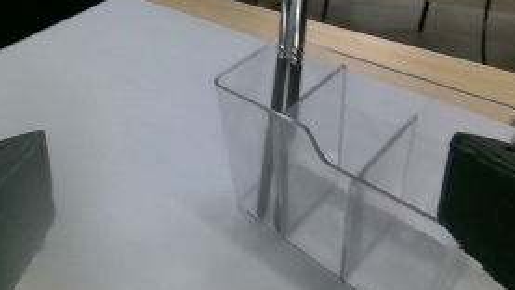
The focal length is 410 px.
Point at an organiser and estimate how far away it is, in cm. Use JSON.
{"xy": [352, 132], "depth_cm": 23.2}
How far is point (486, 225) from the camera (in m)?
0.07
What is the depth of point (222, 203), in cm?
27.6
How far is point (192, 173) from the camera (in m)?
0.30
